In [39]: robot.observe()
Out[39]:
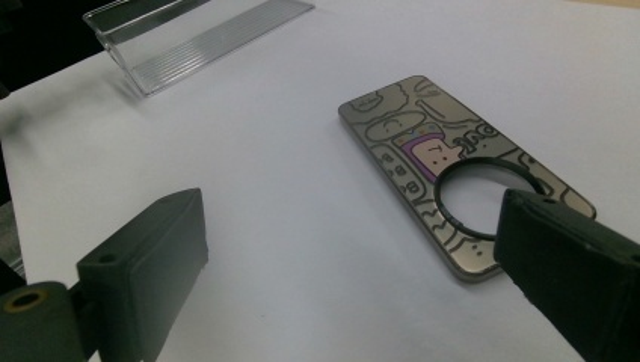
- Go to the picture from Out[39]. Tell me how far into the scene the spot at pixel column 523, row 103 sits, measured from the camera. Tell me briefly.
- Roughly 23.7 centimeters.
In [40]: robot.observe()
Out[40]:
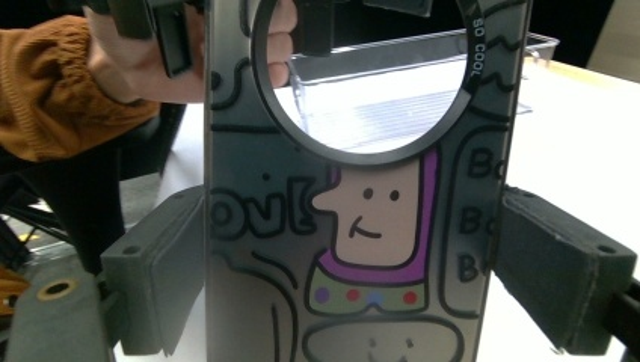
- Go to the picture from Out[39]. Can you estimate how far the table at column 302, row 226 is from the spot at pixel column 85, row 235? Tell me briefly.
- Around 16.5 centimeters.
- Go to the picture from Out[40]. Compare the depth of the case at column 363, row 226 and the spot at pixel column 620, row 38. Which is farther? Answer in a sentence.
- The spot at pixel column 620, row 38 sits farther back.
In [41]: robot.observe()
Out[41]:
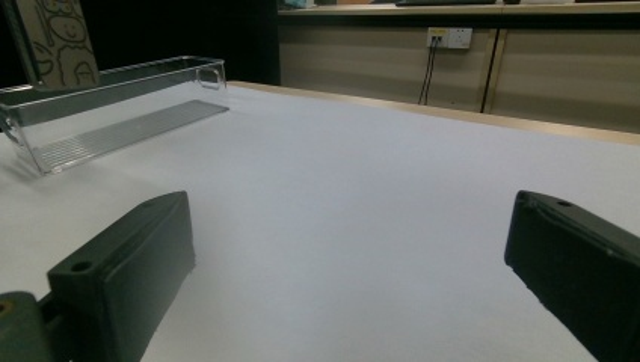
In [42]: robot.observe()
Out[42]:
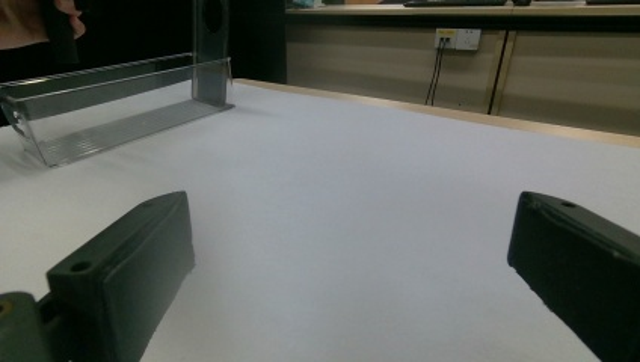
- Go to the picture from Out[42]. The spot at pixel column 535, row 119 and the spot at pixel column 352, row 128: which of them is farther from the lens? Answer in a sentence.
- The spot at pixel column 535, row 119 sits farther back.
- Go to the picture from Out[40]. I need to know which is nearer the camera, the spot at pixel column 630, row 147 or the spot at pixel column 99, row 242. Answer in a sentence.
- The spot at pixel column 630, row 147 is the nearer one.
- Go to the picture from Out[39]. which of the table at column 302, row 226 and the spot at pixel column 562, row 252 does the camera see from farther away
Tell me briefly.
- Looks like the table at column 302, row 226.
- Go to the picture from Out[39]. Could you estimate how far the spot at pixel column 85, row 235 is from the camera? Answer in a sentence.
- I'd estimate 23.8 centimeters.
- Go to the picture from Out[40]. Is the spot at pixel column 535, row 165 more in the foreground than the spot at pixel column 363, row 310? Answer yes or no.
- no
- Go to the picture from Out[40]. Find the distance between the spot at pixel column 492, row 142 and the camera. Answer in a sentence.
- Its depth is about 7.3 centimeters.
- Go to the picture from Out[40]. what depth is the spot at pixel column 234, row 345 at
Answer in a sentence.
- It's roughly 8.2 centimeters from the lens.
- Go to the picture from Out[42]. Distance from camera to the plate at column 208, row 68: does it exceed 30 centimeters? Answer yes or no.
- yes
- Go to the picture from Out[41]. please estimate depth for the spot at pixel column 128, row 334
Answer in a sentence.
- That's 6.2 centimeters.
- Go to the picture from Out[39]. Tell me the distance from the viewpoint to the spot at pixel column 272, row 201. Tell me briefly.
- About 22.4 centimeters.
